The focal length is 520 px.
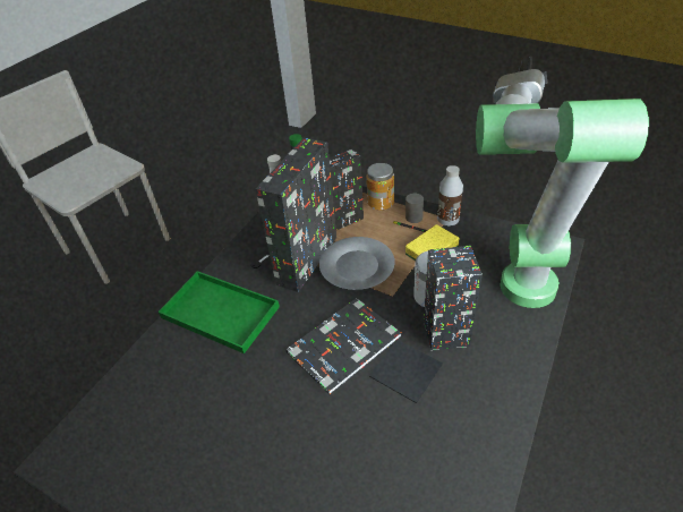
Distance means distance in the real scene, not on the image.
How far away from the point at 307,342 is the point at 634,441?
53.75 inches

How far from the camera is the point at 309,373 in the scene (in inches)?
40.35

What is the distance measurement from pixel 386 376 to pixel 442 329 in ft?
0.46

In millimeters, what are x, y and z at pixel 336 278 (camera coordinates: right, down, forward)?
(-11, 51, 1195)

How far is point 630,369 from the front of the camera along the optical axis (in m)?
2.00

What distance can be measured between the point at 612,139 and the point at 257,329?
0.73 m

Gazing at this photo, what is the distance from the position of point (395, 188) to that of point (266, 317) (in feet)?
6.33

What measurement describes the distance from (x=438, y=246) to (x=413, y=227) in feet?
0.37

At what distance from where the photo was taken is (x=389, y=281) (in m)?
1.19

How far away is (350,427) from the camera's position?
941 millimetres

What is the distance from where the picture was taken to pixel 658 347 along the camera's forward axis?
206.9cm

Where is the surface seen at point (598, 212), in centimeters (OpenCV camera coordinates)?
(129.2, -22.0, 266.1)

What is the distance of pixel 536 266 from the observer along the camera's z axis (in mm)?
1055

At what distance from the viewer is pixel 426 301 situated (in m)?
1.04

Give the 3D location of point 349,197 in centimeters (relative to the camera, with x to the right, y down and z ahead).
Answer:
(1.9, -14.5, 128.5)

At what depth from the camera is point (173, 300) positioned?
117.5cm

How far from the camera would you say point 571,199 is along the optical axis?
0.85 meters

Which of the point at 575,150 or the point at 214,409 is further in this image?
the point at 214,409

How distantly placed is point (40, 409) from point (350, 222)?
156.3 cm
